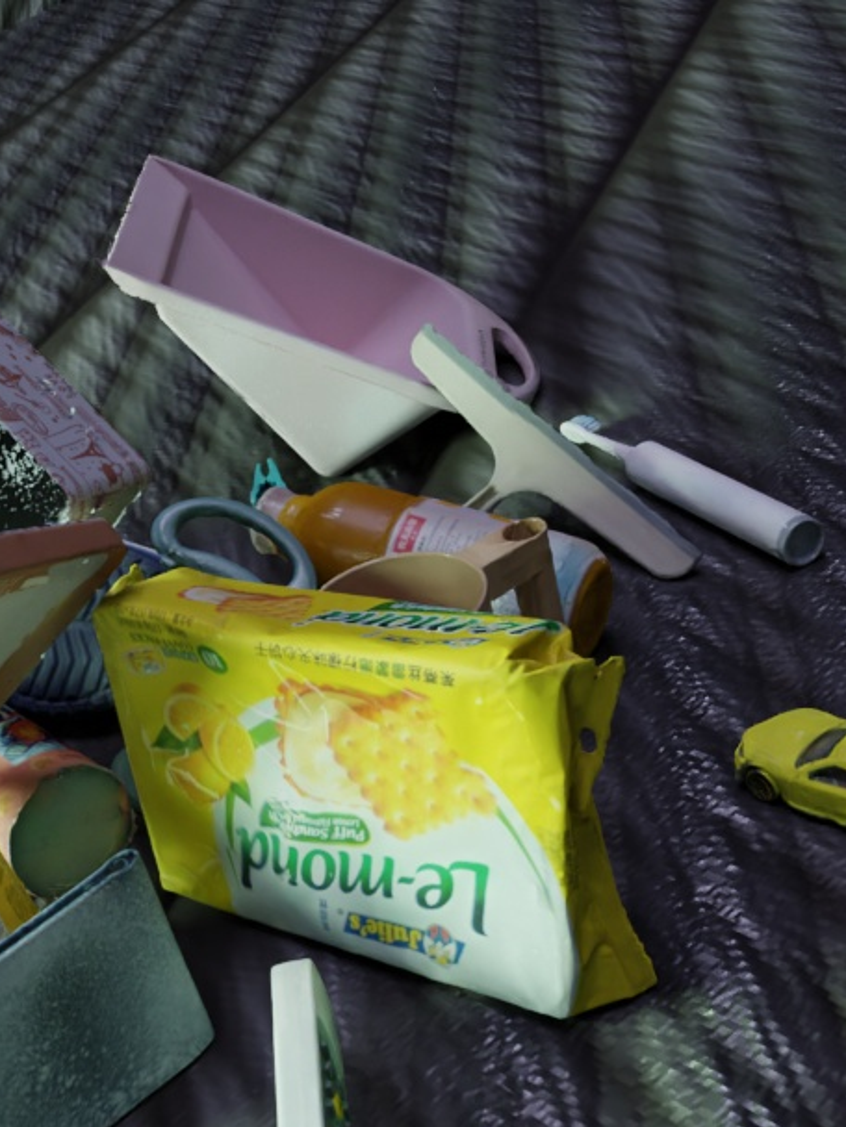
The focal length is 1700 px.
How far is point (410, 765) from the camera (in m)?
0.664
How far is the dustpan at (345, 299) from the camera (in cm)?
110.5
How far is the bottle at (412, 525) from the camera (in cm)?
87.3
